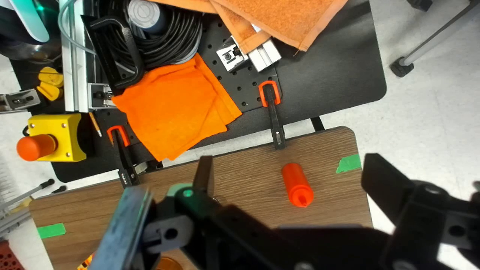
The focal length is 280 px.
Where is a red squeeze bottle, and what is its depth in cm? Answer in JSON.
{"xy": [299, 189], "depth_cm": 38.1}
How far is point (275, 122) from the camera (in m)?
0.412
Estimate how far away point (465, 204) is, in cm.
11.3
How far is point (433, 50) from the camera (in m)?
1.045
